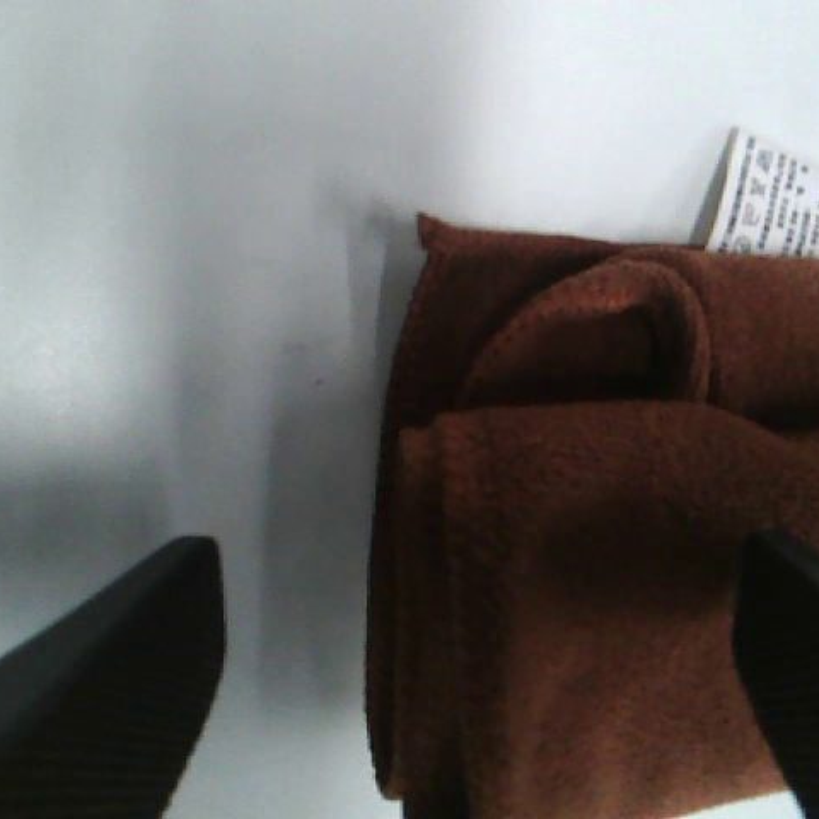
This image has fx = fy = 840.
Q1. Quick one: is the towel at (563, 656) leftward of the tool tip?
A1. no

